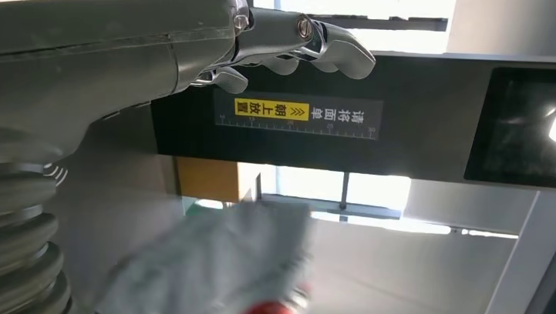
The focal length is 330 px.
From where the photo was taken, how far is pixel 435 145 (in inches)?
12.24

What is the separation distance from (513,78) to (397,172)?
0.127 meters

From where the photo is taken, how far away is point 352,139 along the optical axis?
1.085 ft

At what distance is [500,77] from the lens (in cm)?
27.1

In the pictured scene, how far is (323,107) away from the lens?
32.4cm

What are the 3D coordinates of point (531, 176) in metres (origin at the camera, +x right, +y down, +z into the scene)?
(0.236, 0.018, 0.301)

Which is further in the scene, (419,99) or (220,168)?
(220,168)

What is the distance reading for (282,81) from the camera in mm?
324

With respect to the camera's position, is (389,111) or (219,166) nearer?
(389,111)

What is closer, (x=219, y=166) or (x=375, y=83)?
(x=375, y=83)

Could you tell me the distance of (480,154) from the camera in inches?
11.92

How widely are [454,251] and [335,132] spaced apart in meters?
2.421

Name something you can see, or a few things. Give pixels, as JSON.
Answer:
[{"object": "package", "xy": [203, 277]}]

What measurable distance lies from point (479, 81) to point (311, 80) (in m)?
0.146

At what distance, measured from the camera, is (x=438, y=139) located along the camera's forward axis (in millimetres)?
308

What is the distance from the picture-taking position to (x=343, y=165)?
1.133 feet

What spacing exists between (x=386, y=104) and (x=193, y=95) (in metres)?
0.196

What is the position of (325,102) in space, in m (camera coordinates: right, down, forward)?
(0.046, -0.053, 0.322)
